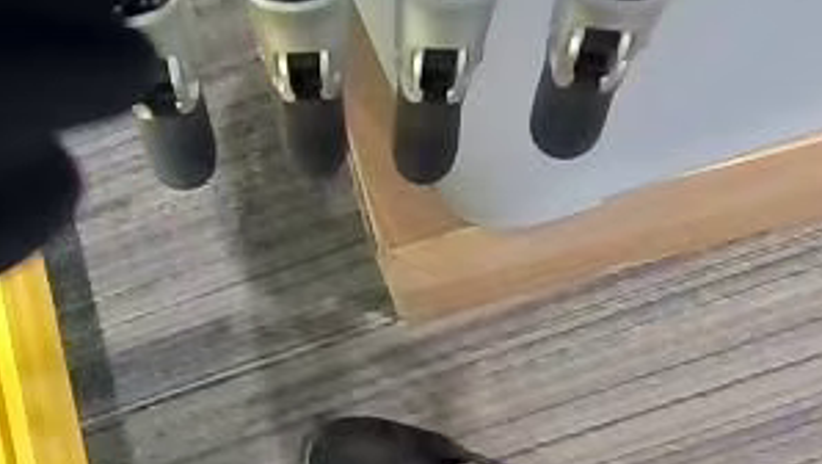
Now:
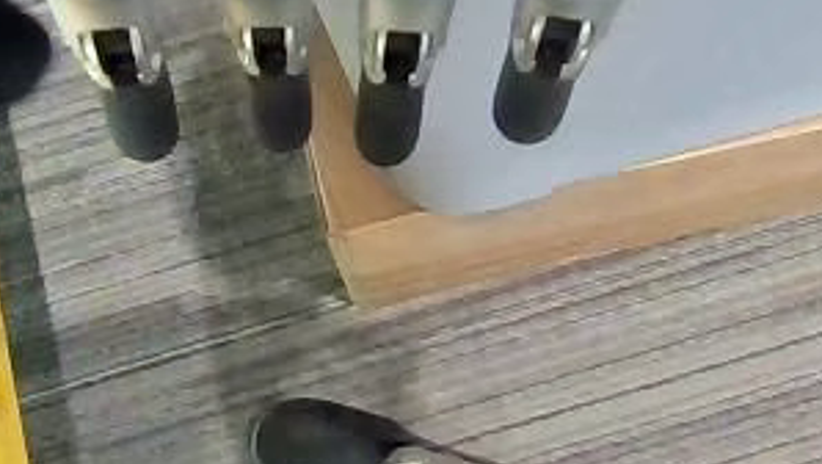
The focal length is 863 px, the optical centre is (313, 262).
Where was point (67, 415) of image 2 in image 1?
[124, 438]
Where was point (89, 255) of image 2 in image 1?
[139, 280]
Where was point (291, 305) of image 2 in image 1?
[337, 322]
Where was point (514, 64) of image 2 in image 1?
[552, 79]
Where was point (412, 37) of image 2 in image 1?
moved
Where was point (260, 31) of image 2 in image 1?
moved
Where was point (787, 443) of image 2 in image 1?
out of view
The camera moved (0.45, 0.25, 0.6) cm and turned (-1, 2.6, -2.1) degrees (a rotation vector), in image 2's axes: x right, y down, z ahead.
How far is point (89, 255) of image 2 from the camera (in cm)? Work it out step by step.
Same point in image 1: (139, 280)
Lens distortion: small
With the camera's turn undone = (139, 280) rotated by (1, -2.6, 2.1) degrees = (98, 258)
Parallax in x = 98 - 89 = 9 px, too small to triangulate
Depth ≈ 69.2 cm
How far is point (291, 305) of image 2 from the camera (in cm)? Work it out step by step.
Same point in image 1: (337, 322)
Lens distortion: small
With the camera's turn undone = (337, 322) rotated by (1, -2.6, 2.1) degrees = (296, 307)
Parallax in x = 296 - 291 = 5 px, too small to triangulate
Depth ≈ 67.7 cm
